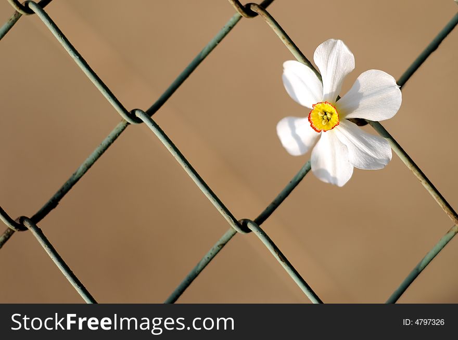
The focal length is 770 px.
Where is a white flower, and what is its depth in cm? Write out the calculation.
Pixel: (335, 114)
Opposite edges: (327, 41), (346, 181)
Size in the image = sqrt((346 - 327)^2 + (181 - 41)^2) = 141 px
Real size ≈ 5.2 cm
Distance from the camera = focal length * real size / size in the image = 770 * 5.2 / 141 = 28.4 cm
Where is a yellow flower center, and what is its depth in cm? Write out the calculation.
Pixel: (323, 117)
Opposite edges: (308, 121), (337, 113)
Size in the image = sqrt((337 - 308)^2 + (121 - 113)^2) = 30 px
Real size ≈ 1.1 cm
Distance from the camera = focal length * real size / size in the image = 770 * 1.1 / 30 = 28.2 cm
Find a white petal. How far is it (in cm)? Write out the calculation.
Pixel: (371, 97)
Opposite edges: (339, 108), (398, 87)
Size in the image = sqrt((398 - 339)^2 + (108 - 87)^2) = 63 px
Real size ≈ 2.3 cm
Distance from the camera = focal length * real size / size in the image = 770 * 2.3 / 63 = 28.1 cm
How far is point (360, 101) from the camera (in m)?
0.279
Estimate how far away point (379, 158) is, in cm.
28.0
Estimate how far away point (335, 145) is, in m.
0.285
